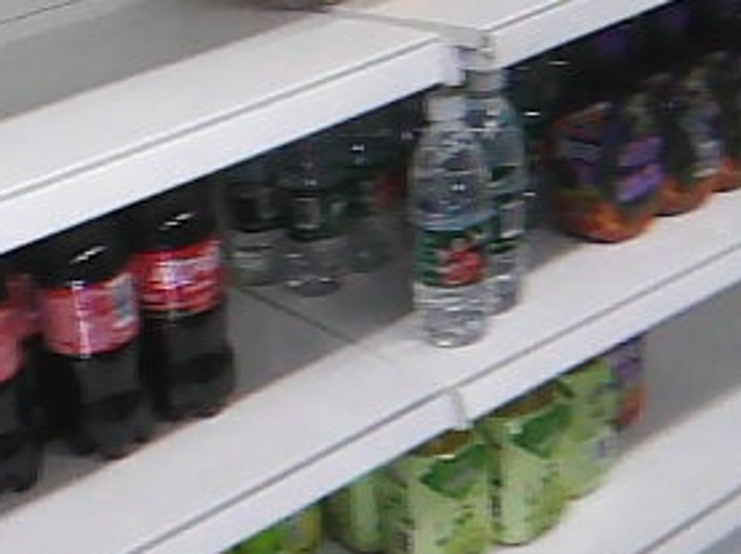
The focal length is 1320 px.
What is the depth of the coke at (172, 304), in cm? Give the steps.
True span ~ 6.9 cm
Opposite edges: (141, 308), (223, 298)
Span in the image = sqrt((223 - 141)**2 + (308 - 298)**2) = 83 px
Distance from the camera = focal length * true span / span in the image = 1320 * 6.9 / 83 = 109.7 cm
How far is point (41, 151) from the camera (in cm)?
86.1
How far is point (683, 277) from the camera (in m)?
1.225
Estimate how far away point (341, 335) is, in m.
1.210
